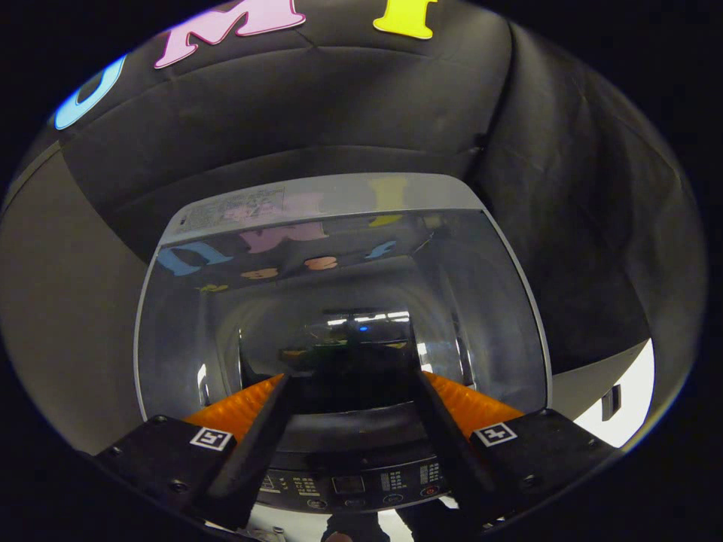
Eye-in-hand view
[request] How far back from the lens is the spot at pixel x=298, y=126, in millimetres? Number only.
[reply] 504
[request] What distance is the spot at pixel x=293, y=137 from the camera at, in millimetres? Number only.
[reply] 527
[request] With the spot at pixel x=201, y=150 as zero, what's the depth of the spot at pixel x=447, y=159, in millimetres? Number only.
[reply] 222
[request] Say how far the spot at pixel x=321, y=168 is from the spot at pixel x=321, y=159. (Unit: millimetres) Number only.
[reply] 34
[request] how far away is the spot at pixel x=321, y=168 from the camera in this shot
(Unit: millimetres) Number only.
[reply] 637
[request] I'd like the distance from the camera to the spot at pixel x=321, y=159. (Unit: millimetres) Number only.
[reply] 610
